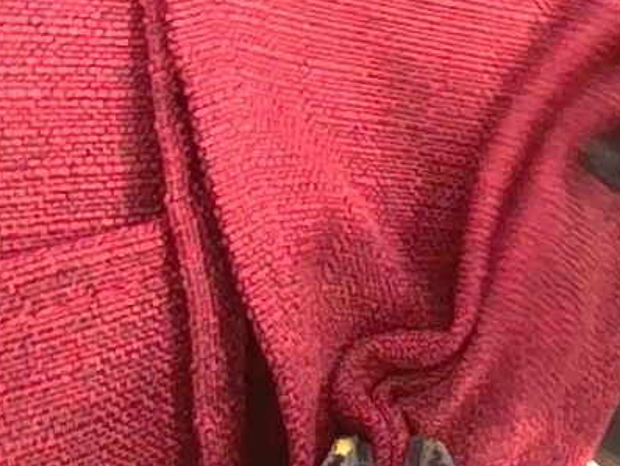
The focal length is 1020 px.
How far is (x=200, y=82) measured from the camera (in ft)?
0.41

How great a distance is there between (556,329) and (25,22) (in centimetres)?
8.8

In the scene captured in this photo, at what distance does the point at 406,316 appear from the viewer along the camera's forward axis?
14.7cm

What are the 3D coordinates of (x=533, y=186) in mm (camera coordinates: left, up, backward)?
(-35, 7, -156)

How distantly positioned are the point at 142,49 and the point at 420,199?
0.158ft

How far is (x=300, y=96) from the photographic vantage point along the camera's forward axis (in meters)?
0.14

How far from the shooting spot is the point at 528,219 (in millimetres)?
154

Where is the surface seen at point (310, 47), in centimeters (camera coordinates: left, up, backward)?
(0.0, 2.4, -13.7)

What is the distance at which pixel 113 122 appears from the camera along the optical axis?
120 mm

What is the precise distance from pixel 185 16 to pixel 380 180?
3.8 centimetres

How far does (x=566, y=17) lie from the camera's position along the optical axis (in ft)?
0.54

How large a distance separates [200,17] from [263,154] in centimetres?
1.8

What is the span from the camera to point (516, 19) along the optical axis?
0.522ft

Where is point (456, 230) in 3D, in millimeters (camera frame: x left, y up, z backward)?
(-23, 0, -154)

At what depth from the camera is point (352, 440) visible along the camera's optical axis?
0.14 m

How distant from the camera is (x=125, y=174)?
0.399 ft

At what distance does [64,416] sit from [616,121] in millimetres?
90

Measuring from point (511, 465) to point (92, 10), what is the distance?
0.09m
